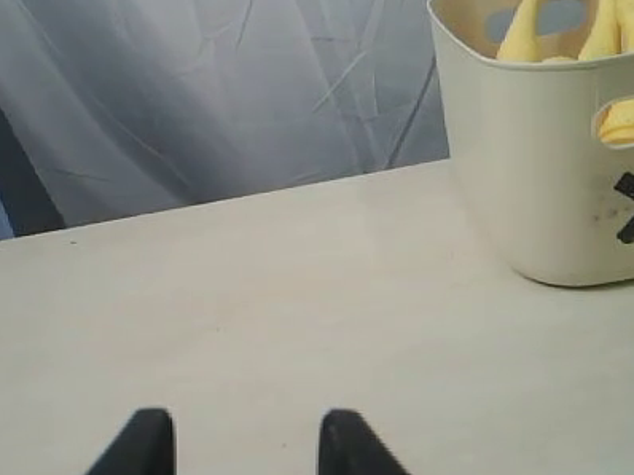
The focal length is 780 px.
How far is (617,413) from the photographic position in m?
0.399

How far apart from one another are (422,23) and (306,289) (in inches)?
14.26

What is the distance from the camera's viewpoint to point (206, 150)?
888mm

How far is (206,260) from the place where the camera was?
0.606 m

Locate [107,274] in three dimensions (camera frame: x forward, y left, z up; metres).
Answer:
(0.610, 0.166, -0.030)

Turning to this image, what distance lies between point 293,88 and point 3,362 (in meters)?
0.436

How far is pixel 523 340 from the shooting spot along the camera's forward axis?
46.1 centimetres

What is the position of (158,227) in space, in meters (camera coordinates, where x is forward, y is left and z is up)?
(0.680, 0.139, 0.009)

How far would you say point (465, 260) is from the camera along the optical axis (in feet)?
1.796

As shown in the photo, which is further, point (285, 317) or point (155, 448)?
point (285, 317)

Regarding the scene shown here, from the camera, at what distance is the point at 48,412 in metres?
0.460

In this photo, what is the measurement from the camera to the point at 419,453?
0.389 metres

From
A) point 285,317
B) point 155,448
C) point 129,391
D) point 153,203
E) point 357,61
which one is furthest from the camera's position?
point 153,203

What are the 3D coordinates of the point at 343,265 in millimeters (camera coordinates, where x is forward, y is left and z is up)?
(568, -19, -20)

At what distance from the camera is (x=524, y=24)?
0.607 meters

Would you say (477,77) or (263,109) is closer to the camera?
(477,77)

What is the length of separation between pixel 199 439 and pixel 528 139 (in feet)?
0.812

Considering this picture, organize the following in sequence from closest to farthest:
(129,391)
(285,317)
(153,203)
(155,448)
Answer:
(155,448), (129,391), (285,317), (153,203)

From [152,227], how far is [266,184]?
24.0 cm

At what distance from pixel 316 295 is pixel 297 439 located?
0.143 meters

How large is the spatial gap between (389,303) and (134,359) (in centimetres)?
16.9

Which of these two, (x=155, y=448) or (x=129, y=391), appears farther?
(x=129, y=391)

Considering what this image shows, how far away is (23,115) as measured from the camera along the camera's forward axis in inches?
36.35
